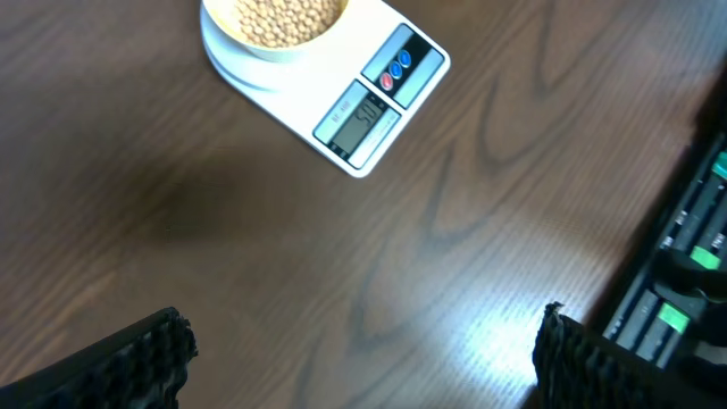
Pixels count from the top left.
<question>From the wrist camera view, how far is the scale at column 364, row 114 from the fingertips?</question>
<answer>27.4 centimetres.</answer>
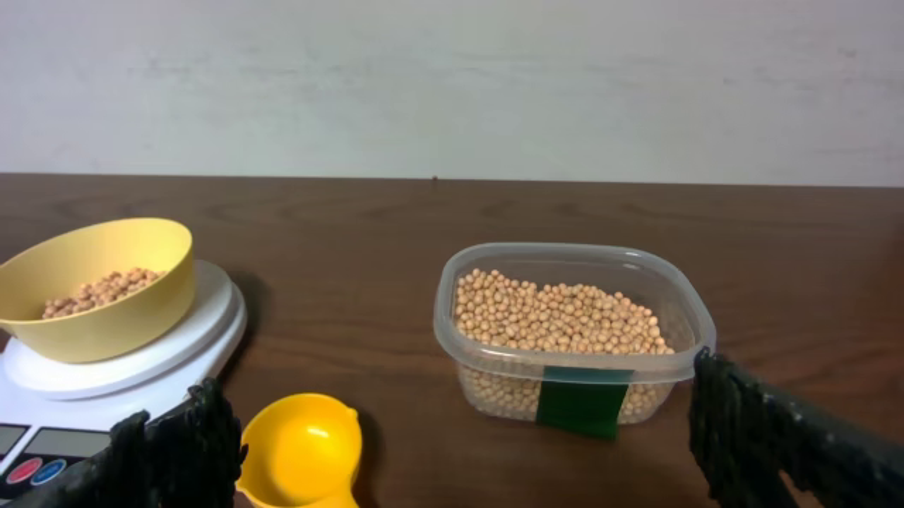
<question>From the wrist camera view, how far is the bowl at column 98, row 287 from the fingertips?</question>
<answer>34.5 centimetres.</answer>
